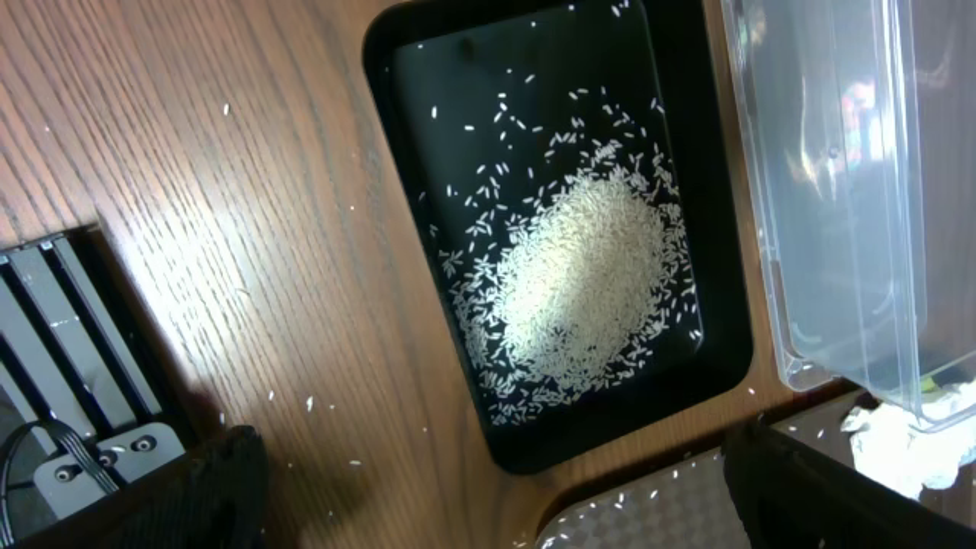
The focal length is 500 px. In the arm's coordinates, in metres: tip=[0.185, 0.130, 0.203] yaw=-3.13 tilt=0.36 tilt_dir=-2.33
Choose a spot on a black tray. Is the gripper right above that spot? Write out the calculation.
Black tray: at (584, 48)
Spot straight below the gripper: (399, 262)
Gap right in the picture ≈ 0.112 m
Gap up in the picture ≈ 0.128 m
Picture right, in the arm's axes = (cos(yaw), sin(yaw)) = (cos(-3.13), sin(-3.13)) = (-1.000, -0.012)
Picture up, in the arm's axes = (-sin(yaw), cos(yaw)) = (0.012, -1.000)
Move = gap right × picture right + gap up × picture up = 0.112 × (-1.000, -0.012) + 0.128 × (0.012, -1.000) = (-0.110, -0.129) m
New position = tip + move = (0.185, 0.130) + (-0.110, -0.129) = (0.075, 0.001) m
Length of the move = √((-0.110)² + (-0.129)²) = 0.170 m
Lined up (within 0.02 m)? 0.170 ≥ 0.02, so no
